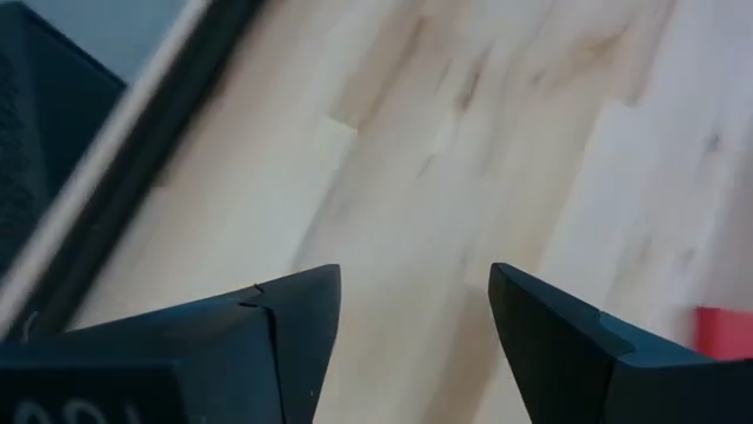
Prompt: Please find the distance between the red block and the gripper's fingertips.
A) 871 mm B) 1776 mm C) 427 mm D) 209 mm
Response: D

